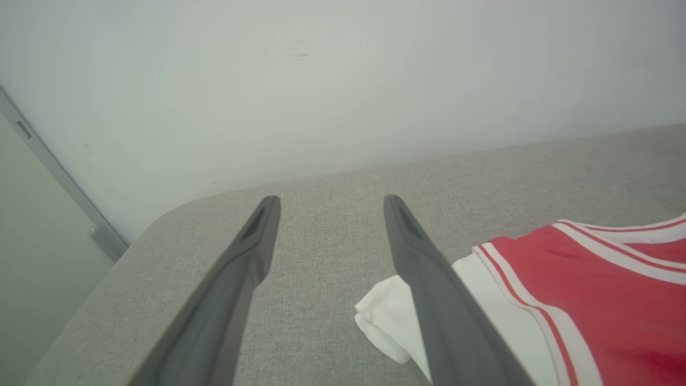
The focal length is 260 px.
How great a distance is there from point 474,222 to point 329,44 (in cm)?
37.4

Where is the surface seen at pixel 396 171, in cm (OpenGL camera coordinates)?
(8.2, 2.2, -39.0)

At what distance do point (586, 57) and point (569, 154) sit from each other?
26.9 centimetres

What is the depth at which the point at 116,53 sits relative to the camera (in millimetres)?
455

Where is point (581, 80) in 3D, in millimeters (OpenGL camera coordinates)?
(463, 204, -479)

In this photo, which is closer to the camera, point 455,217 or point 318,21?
point 455,217

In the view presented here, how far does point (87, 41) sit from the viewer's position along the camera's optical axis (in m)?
0.44

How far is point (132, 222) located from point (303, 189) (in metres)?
0.58

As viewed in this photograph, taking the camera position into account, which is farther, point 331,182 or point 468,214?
point 331,182

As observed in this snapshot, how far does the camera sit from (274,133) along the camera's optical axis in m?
0.54

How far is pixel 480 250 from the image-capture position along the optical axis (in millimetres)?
235

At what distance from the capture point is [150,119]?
0.53m

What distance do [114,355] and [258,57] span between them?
45.5 cm

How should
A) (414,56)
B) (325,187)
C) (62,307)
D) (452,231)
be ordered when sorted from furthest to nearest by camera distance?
(62,307) > (414,56) > (325,187) > (452,231)

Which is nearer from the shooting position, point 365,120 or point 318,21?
point 318,21

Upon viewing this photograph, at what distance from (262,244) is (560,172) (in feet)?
1.23

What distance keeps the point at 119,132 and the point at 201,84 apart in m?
0.23

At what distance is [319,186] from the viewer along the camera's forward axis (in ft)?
1.31

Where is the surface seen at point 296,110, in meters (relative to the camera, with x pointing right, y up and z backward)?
(-0.089, 0.150, -0.516)

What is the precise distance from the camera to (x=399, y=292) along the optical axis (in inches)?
8.12

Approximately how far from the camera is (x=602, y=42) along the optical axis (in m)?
0.44

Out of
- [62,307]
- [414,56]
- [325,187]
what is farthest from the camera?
[62,307]

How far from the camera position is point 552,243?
216mm
